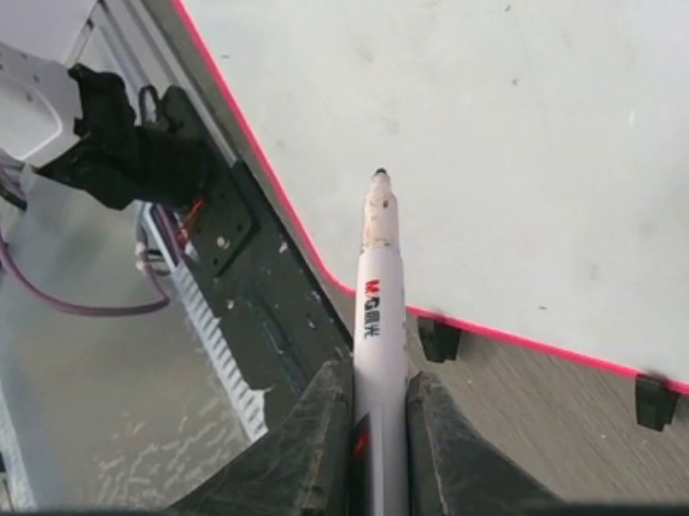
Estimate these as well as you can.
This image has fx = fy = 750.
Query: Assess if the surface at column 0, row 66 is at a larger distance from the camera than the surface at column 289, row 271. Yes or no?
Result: No.
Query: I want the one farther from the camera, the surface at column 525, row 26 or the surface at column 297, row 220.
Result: The surface at column 297, row 220.
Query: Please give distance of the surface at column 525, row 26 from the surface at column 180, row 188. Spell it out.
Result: Forty-three centimetres.
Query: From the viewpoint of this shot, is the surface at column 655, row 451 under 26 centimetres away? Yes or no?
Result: No.
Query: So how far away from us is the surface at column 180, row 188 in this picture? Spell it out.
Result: Sixty-five centimetres.
